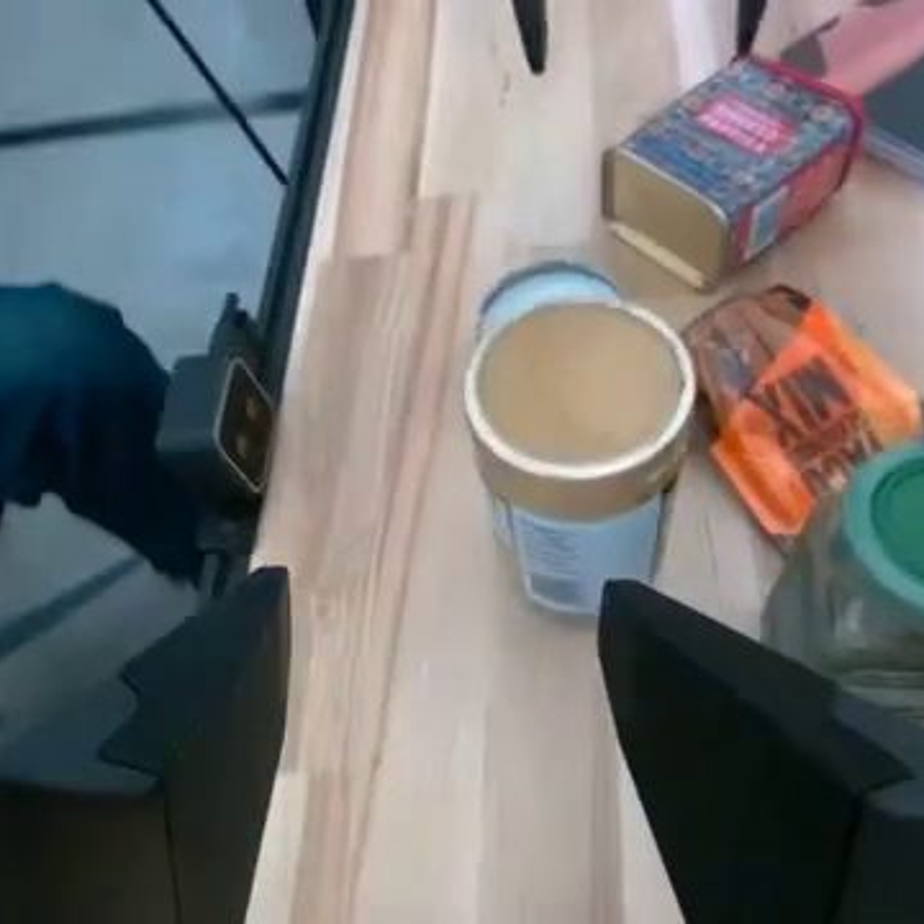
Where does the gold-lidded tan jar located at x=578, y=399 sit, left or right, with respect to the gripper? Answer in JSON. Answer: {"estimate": "right"}
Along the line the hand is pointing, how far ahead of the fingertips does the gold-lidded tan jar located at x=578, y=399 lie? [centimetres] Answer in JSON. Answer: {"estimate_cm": 11.1}
